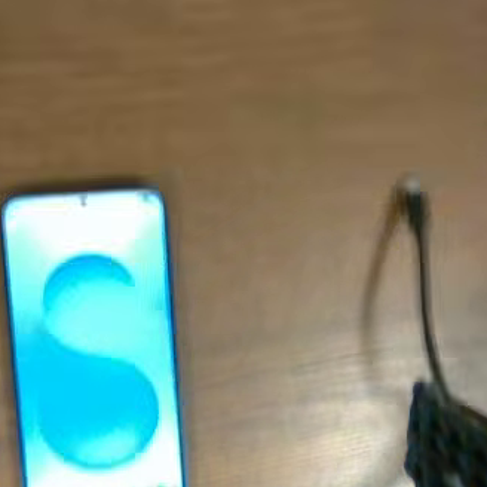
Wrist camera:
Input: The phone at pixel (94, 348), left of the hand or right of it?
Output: Left, judging by the image.
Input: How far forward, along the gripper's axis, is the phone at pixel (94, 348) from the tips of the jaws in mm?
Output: 108 mm or so.
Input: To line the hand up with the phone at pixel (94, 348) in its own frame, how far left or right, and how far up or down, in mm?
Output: Shift 40 mm left and 68 mm down.
